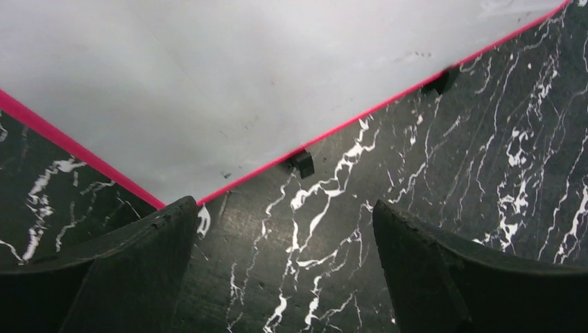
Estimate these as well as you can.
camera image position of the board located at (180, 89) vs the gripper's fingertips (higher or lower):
higher
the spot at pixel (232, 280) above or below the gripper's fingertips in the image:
below
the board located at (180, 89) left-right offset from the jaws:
left: 46mm
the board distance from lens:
135mm
